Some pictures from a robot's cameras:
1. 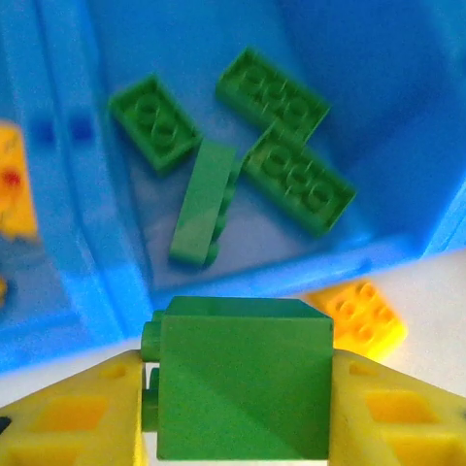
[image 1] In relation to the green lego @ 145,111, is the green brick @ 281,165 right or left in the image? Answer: Right
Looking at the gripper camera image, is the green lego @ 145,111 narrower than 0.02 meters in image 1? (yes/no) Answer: No
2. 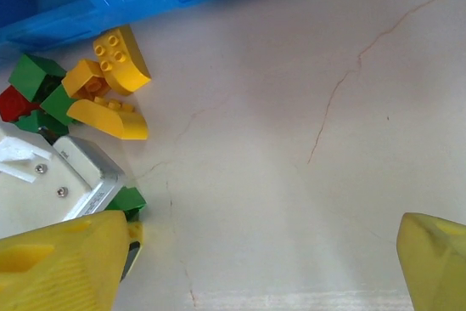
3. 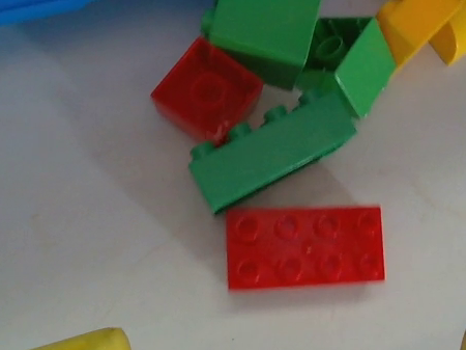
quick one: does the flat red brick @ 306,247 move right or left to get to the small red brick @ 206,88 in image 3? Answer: Left
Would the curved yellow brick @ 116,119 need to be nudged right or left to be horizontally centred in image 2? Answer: Right
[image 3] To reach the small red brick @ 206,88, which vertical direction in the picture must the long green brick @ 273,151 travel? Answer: Up
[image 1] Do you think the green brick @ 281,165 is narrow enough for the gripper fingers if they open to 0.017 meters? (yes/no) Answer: No
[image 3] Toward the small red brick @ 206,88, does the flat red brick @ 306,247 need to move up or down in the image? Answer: Up
